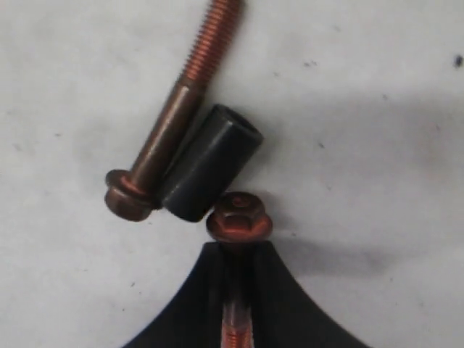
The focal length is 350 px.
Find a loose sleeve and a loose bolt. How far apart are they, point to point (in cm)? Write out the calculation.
Loose sleeve: at (210, 163), depth ≈ 10.1 cm
Loose bolt: at (170, 123), depth ≈ 10.5 cm
Gap in the image plane ≈ 1.7 cm
Depth gap = 10.5 - 10.1 = 0.4 cm
Distance = √(gap in the image plane² + depth gap²) = √(1.7² + 0.4²) = 1.7 cm
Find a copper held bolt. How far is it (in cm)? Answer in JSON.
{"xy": [239, 218], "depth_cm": 10.4}
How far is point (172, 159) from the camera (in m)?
0.11
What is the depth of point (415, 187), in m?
0.12
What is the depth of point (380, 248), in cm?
12.6
